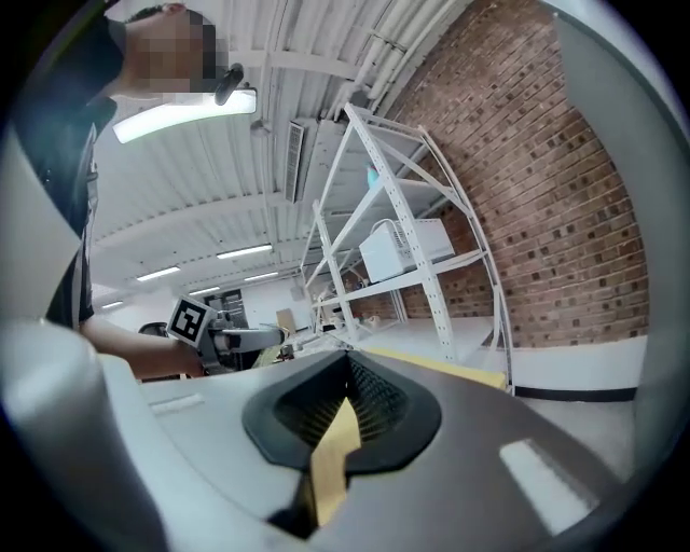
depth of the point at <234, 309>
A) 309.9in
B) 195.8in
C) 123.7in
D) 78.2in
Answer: B) 195.8in
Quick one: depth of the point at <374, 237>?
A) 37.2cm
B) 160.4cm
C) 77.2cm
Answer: C) 77.2cm
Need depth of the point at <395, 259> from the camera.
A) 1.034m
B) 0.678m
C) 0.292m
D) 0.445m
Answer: B) 0.678m
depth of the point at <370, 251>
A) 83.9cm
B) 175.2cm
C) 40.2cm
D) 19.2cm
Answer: A) 83.9cm
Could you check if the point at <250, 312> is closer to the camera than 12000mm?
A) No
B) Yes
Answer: B) Yes
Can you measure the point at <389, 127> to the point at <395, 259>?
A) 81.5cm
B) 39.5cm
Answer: A) 81.5cm
